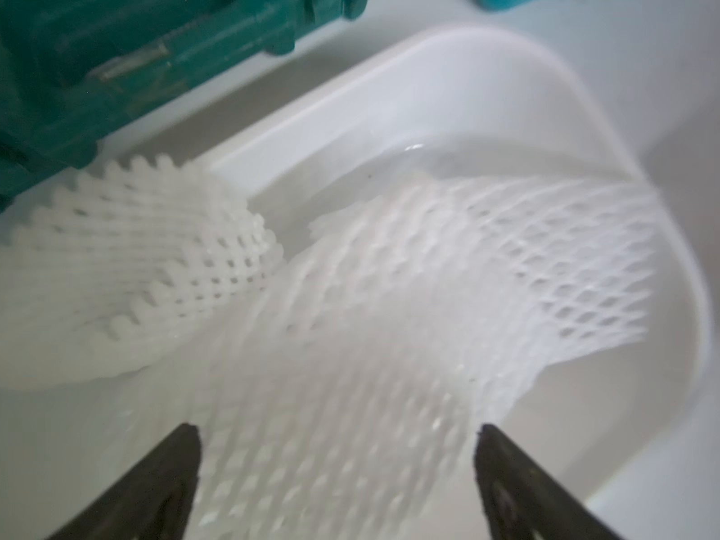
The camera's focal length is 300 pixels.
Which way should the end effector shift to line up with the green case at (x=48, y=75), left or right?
left

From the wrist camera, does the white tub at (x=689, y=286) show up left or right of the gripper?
right

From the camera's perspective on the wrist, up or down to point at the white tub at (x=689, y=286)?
up

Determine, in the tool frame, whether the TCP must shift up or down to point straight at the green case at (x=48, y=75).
up

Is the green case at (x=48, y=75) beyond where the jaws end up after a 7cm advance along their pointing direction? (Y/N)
Y

